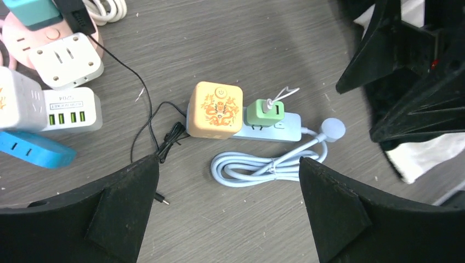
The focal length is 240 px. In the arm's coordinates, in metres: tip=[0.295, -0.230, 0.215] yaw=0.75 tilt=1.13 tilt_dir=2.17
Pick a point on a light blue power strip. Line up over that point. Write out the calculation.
Light blue power strip: pixel (28, 146)
Where the gripper would land: (189, 177)
Gap right in the image ≈ -0.159 m
Gap up in the image ≈ 0.021 m
Image right, in the arm's axes = (cos(yaw), sin(yaw)) = (cos(0.75), sin(0.75)) = (0.732, 0.682)
Image up, in the arm's axes = (-sin(yaw), cos(yaw)) = (-0.682, 0.732)
Move = gap right × image right + gap up × image up = -0.159 × (0.732, 0.682) + 0.021 × (-0.682, 0.732) = (-0.131, -0.093) m
Goal = tip + move = (0.295, -0.230) + (-0.131, -0.093) = (0.164, -0.323) m
Distance to move = √((-0.131)² + (-0.093)²) = 0.161 m
Lined up before the move (within 0.02 m)? 0.161 ≥ 0.02, so no
